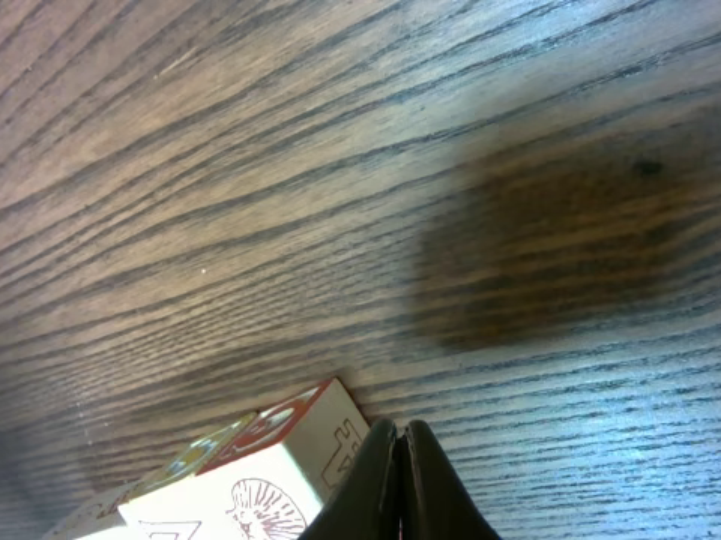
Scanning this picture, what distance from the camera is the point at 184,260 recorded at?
0.135 metres

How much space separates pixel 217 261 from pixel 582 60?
0.097 m

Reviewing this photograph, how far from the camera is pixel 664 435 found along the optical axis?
10.0 centimetres

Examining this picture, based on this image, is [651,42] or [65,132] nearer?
[651,42]

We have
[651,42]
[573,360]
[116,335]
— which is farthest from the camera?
[116,335]

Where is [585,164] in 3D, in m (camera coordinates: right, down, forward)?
(0.044, -0.021, 0.091)

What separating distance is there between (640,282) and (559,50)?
0.157 feet

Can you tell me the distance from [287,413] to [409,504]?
0.056m

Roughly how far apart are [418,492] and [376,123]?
7.3 cm

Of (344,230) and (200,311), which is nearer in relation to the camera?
(344,230)

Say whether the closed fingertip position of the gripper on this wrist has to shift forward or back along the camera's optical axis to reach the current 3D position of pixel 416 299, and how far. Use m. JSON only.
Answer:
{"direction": "forward", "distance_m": 0.018}

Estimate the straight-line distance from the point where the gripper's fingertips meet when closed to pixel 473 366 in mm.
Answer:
28

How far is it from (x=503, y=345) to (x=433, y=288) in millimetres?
20

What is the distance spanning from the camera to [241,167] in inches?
4.74

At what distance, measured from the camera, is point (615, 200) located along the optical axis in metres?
0.091

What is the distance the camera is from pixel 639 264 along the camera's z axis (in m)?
0.092

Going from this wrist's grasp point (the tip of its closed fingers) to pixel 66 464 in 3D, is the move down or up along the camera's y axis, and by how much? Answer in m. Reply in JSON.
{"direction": "down", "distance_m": 0.036}

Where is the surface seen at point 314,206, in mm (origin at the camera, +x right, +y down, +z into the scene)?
(-11, -15, 116)

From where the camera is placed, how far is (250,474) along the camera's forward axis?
0.106 m

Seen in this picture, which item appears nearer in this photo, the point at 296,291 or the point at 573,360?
the point at 573,360

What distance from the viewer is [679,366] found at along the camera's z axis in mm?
95

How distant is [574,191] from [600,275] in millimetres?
18

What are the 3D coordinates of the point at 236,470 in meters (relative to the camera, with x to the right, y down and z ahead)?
(-0.027, 0.043, 0.107)

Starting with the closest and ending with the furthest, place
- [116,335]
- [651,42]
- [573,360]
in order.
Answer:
1. [651,42]
2. [573,360]
3. [116,335]

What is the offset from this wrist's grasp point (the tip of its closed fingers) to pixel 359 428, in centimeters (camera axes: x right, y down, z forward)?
(-0.7, 0.5, 2.9)

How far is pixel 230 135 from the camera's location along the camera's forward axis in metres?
0.119

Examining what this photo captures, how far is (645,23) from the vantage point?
0.081 metres
